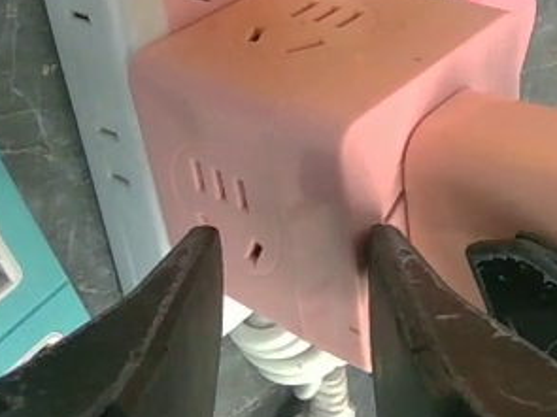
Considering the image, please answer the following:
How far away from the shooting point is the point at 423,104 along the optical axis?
0.499 feet

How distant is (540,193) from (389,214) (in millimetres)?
30

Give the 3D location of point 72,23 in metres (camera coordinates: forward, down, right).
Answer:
(0.177, -0.041, -0.045)

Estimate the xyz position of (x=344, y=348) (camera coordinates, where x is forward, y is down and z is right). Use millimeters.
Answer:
(170, 28, 14)

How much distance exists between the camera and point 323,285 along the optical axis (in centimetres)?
16.4

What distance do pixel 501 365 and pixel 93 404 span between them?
0.041 metres

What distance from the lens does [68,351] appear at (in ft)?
0.303

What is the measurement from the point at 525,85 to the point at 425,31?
0.814ft

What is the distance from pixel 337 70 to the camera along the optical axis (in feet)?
0.507

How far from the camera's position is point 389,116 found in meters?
0.146

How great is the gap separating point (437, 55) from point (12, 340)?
4.04 inches

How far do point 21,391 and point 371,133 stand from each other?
0.082 meters

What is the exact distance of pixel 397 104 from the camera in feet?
0.481

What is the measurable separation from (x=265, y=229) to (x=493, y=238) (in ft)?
0.151

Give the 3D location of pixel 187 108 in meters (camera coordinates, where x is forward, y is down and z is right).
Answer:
(0.164, -0.020, -0.018)

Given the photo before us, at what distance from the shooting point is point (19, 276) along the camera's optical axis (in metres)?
0.166

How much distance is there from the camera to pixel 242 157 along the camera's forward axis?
0.161 metres

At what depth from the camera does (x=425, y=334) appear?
95 mm
